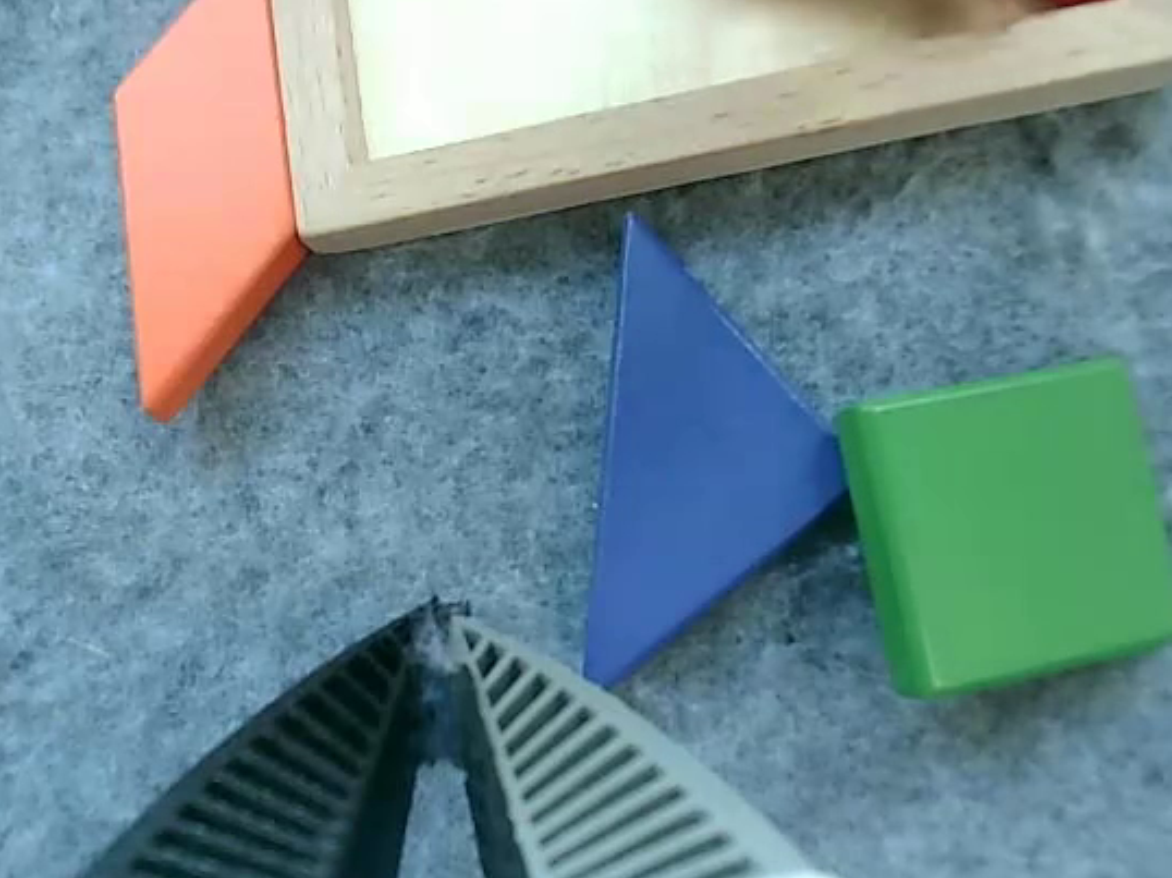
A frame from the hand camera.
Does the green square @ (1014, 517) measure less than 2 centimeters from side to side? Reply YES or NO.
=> NO
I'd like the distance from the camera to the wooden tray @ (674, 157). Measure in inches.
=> 5.2 inches
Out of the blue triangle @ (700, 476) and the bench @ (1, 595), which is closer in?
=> The blue triangle
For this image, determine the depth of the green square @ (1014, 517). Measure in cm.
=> 11.3 centimeters
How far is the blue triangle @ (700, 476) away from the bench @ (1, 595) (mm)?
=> 108 millimeters
